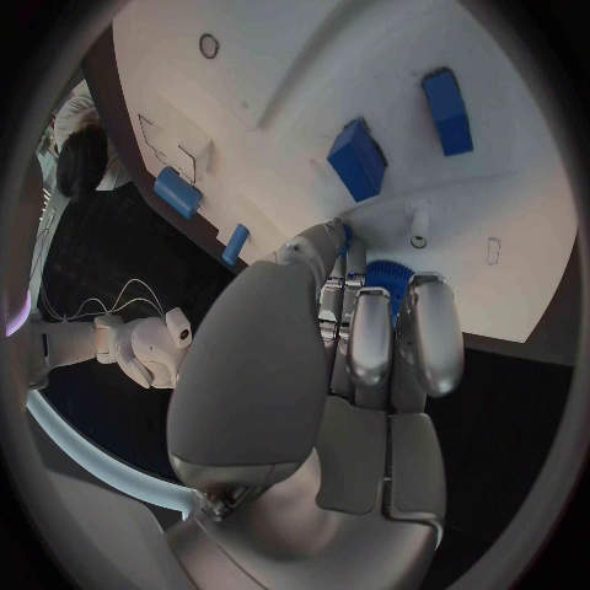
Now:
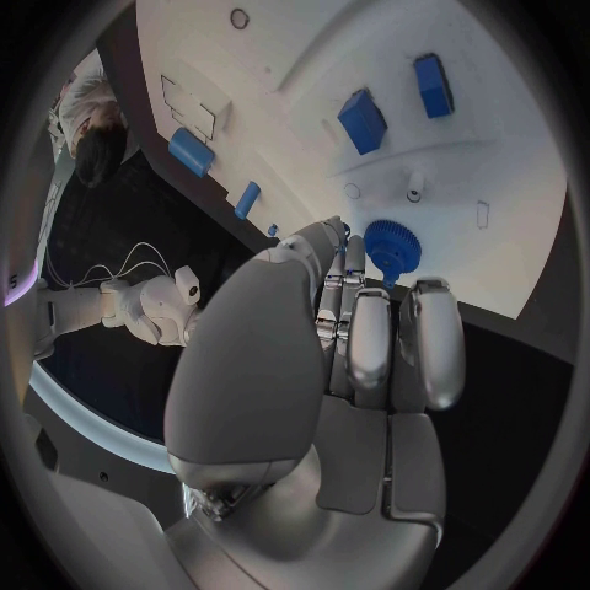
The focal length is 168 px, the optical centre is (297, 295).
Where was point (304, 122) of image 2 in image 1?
[289, 161]
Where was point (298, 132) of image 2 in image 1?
[283, 172]
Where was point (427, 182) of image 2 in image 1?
[432, 222]
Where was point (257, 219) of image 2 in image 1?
[249, 259]
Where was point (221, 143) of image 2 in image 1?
[207, 183]
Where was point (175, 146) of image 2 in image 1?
[160, 187]
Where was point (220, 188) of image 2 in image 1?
[210, 226]
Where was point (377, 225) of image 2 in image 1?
[376, 267]
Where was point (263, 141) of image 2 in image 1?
[248, 183]
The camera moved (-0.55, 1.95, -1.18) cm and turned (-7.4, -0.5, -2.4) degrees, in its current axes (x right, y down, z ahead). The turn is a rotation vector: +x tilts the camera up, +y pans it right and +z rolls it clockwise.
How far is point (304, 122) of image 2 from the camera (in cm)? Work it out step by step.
Match in image 1: (289, 161)
Lens distortion: too large to triangulate
Depth by eye ≈ 8.8 cm
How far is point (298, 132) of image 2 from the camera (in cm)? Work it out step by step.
Match in image 1: (283, 172)
Lens distortion: too large to triangulate
Depth by eye ≈ 9.8 cm
